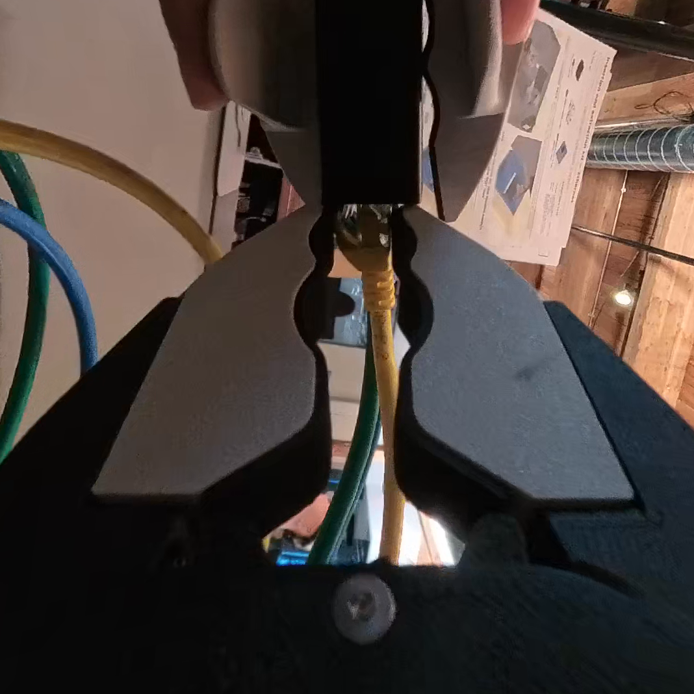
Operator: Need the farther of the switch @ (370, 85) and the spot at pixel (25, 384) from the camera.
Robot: spot at pixel (25, 384)
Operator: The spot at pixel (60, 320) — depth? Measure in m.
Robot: 0.233
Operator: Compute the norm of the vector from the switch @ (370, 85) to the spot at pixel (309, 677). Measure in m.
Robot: 0.107
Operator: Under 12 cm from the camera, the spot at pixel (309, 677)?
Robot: Yep.
